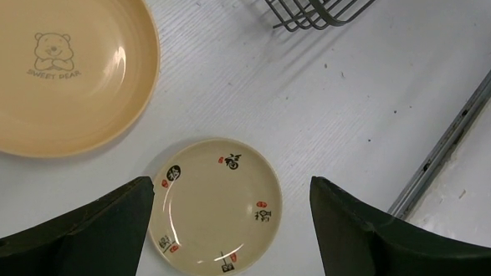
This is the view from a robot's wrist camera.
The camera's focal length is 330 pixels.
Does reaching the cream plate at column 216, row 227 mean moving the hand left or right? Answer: left
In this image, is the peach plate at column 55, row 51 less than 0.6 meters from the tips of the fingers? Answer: yep
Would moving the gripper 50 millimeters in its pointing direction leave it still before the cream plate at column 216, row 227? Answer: yep
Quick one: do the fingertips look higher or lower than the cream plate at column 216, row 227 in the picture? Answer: higher
